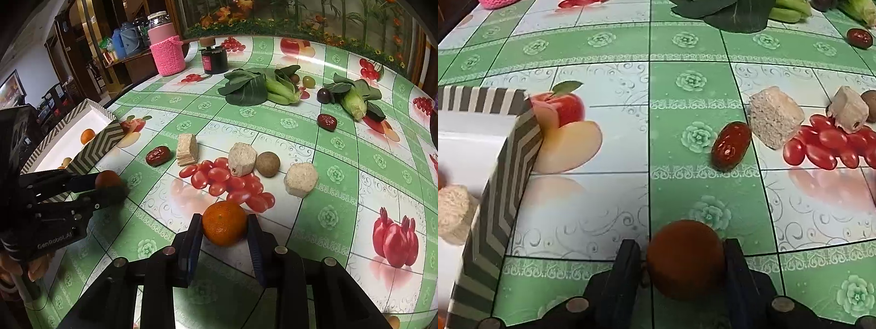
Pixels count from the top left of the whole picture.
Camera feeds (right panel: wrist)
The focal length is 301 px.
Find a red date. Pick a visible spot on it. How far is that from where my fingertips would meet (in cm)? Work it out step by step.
Where the fingertips would meet: pixel (678, 248), depth: about 13.1 cm
Red date: pixel (732, 152), depth: about 14.6 cm
Ahead = object depth - fingertip depth = 14.6 - 13.1 = 1.5 cm
Right of the fingertips: about 2.6 cm
Down from the fingertips: about -4.3 cm
Total distance = sqrt(ahead^2 + right^2 + down^2) = sqrt(1.5^2 + 2.6^2 + (-4.3)^2) = 5.2 cm
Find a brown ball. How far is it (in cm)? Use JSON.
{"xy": [874, 105], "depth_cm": 17.0}
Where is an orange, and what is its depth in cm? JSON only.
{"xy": [684, 260], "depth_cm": 10.2}
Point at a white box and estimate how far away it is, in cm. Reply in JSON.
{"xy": [494, 209], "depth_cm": 11.0}
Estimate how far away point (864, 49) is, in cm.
24.5
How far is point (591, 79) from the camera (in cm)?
19.4
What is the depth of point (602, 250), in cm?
13.0
